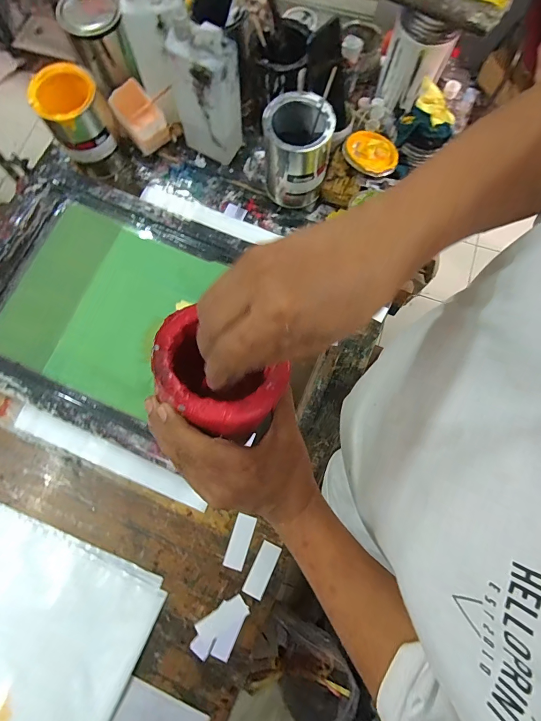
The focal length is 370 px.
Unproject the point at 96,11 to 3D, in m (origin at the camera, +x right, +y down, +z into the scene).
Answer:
(-0.309, -0.621, 0.650)

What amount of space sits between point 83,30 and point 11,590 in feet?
3.061

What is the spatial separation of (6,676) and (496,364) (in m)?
0.747

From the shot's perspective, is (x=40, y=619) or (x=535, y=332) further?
(x=40, y=619)

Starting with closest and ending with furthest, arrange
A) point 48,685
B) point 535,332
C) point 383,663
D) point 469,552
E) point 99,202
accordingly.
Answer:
point 469,552
point 535,332
point 383,663
point 48,685
point 99,202

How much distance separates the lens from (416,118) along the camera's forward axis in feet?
2.150

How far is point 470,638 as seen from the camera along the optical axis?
181 mm

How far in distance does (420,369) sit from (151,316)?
1.607 ft

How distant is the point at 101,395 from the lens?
24.45 inches

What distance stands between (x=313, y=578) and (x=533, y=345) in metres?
0.260

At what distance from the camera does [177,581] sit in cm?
56.2

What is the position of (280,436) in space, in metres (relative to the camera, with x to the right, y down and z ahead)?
(0.008, 0.067, 0.322)

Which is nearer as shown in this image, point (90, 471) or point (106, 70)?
point (90, 471)

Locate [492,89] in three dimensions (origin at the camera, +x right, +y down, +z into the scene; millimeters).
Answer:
(984, -1203, 1624)

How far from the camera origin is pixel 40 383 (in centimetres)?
63.6

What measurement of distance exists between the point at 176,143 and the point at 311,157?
1.006 feet

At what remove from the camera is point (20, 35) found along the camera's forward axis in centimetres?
173.8

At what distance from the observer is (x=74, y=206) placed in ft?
2.403

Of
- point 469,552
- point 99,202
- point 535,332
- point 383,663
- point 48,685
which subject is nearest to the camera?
point 469,552

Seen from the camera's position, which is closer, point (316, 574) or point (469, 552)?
point (469, 552)

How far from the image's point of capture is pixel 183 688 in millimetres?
530

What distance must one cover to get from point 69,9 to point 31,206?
0.340 m

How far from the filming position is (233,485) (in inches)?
11.52
